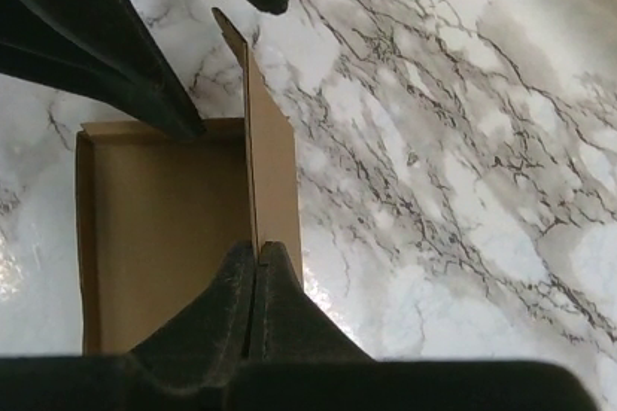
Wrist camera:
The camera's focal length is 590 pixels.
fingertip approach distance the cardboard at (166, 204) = 7 centimeters
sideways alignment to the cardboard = left by 4 centimeters
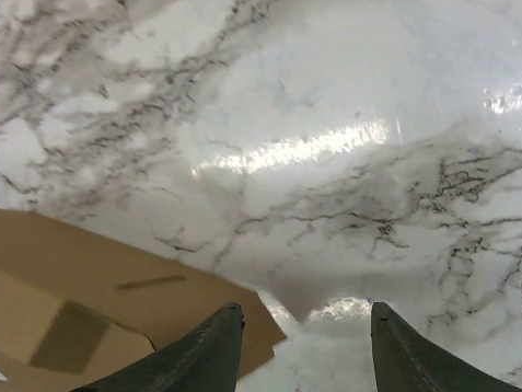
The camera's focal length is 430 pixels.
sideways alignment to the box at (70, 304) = left by 8 centimeters
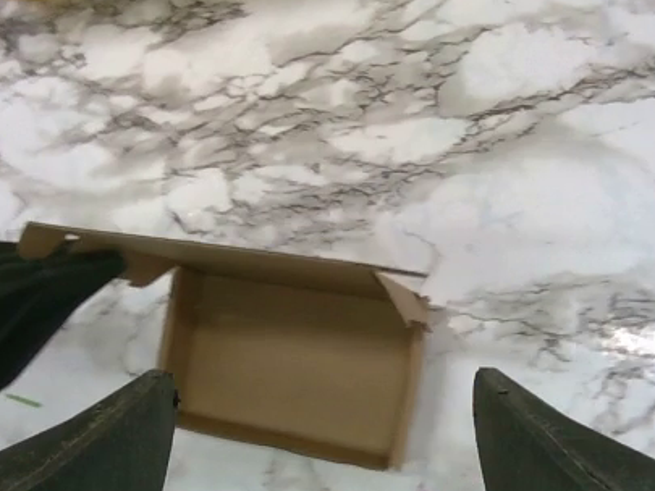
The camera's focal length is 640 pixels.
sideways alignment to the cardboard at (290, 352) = left by 2 centimeters
